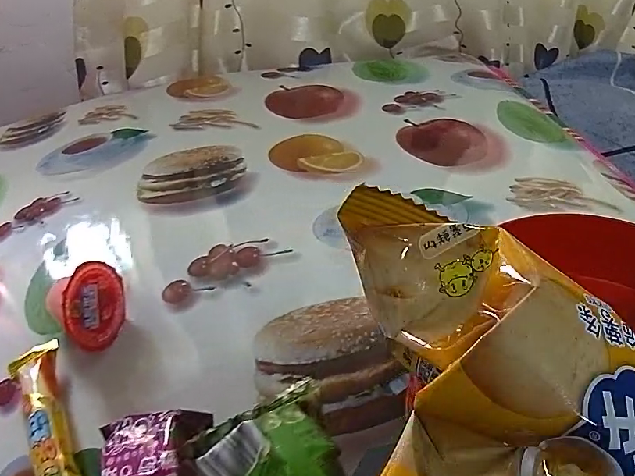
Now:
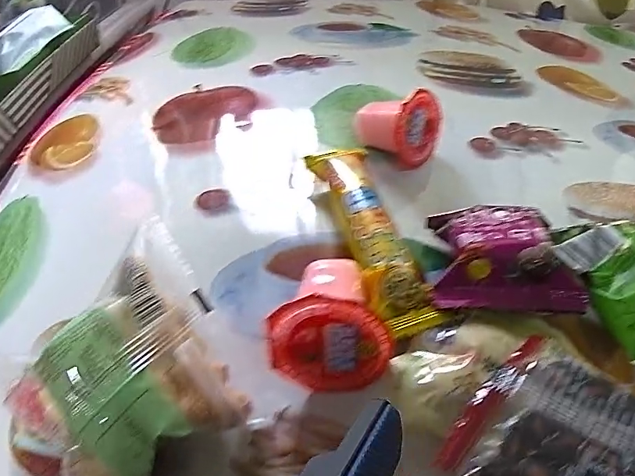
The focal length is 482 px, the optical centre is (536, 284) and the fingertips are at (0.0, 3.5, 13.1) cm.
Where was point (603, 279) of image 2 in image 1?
out of view
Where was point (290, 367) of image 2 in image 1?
out of view
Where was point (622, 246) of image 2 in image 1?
[264, 451]
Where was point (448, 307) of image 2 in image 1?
out of view
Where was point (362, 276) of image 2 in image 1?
out of view
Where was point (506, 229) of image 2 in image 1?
[138, 459]
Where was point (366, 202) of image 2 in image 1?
[39, 433]
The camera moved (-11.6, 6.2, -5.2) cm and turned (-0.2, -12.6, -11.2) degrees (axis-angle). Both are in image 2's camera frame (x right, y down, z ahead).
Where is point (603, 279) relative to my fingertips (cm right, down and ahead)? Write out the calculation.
Same point in image 1: out of view, so can't triangulate
Depth: about 21.5 cm
Right of the camera = (x - centre x) * depth / focal length = (603 - 536) * 21.5 / 482 = 3.0 cm
Down from the camera = (y - centre y) * depth / focal length = (279 - 284) * 21.5 / 482 = -0.2 cm
Offset = (right, down, depth) - fingertips = (3.0, -0.2, 21.5) - (0.0, 3.5, 13.1) = (3.0, -3.7, 8.4) cm
Is that point where the fingertips would close? no
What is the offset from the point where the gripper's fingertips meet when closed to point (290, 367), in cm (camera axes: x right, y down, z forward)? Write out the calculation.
Same point in image 1: out of view, so can't triangulate
Depth: about 15.8 cm
Right of the camera: about -9.0 cm
Down from the camera: about 3.1 cm
Offset = (right, down, depth) - fingertips = (-9.0, 3.1, 15.8) - (0.0, 3.5, 13.1) = (-9.0, -0.4, 2.7) cm
Is that point where the fingertips would close? no
